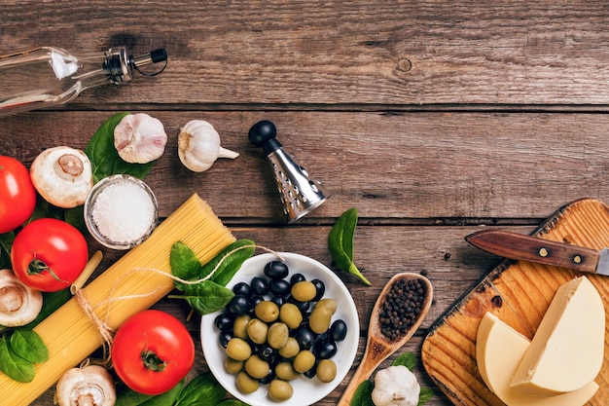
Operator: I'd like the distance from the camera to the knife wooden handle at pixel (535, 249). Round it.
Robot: Depth: 0.82m.
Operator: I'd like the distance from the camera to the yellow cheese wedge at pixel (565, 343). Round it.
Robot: Depth: 0.81m.
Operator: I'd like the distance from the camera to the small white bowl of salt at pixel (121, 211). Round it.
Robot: Depth: 0.79m.
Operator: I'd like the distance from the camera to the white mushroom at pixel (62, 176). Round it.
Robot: Depth: 0.78m.
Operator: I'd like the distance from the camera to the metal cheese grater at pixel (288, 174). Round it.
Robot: Depth: 0.82m.
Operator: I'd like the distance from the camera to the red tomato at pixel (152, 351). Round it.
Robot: Depth: 0.76m.
